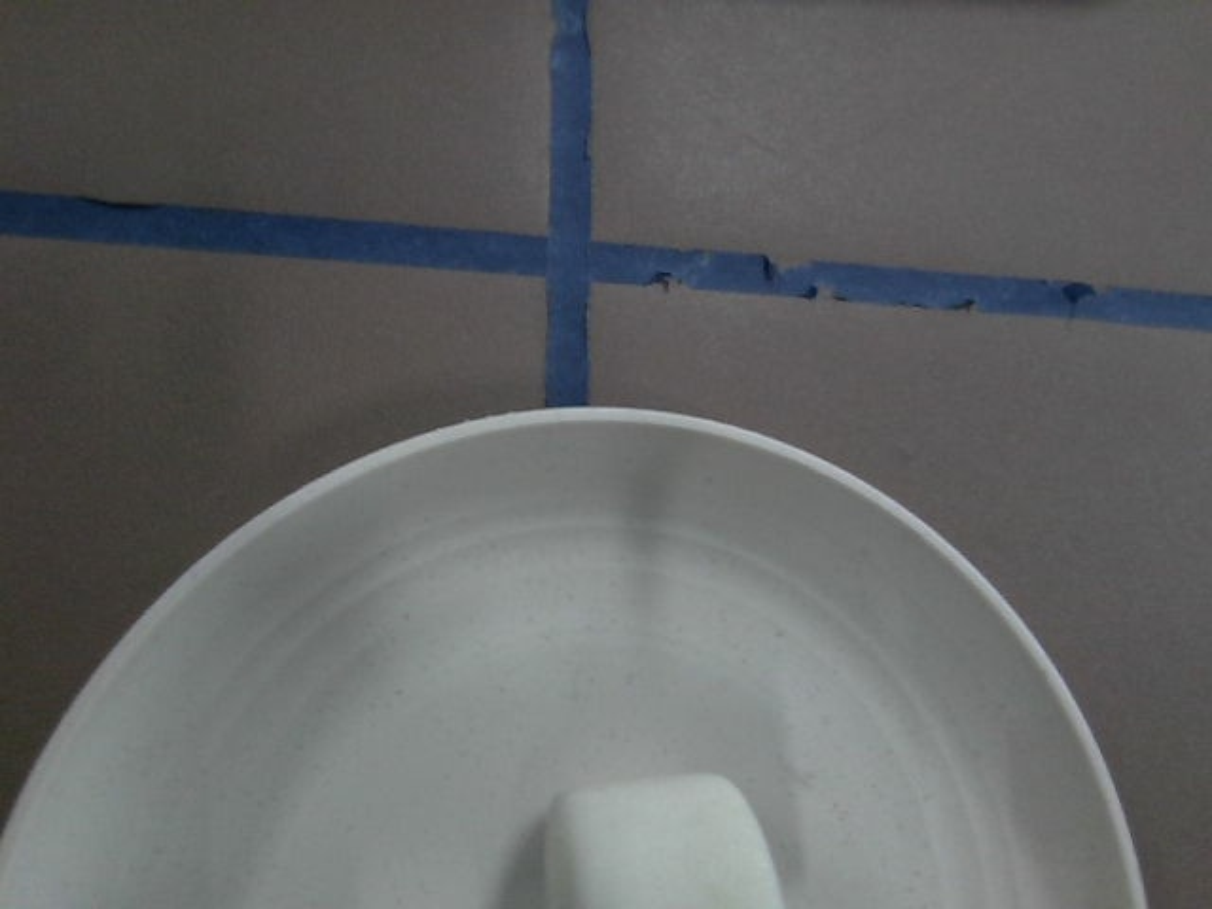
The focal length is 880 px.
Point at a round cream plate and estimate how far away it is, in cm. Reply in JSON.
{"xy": [516, 610], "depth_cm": 17.9}
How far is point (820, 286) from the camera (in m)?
0.213
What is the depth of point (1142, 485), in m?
0.216
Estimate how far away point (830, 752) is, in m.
0.184
